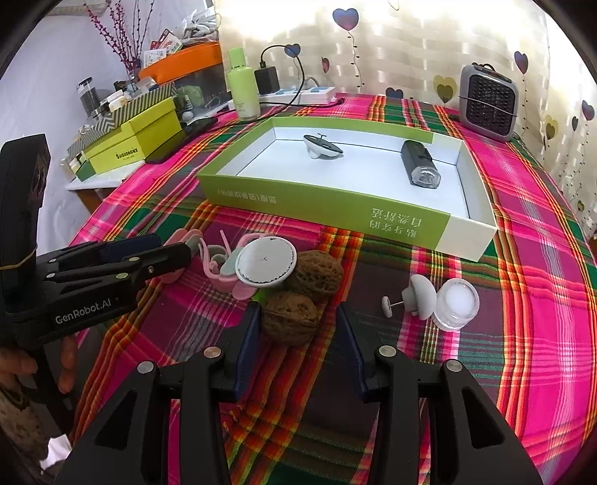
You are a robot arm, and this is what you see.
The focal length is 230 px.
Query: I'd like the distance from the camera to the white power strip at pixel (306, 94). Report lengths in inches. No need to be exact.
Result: 15 in
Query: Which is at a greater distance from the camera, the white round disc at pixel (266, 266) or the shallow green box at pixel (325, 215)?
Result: the shallow green box
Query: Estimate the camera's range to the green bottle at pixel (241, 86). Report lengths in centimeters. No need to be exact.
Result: 33 cm
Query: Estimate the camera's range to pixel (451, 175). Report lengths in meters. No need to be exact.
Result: 0.19 m
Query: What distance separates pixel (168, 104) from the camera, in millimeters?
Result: 390 mm
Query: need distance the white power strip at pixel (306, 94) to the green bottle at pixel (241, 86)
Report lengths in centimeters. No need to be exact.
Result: 13 cm
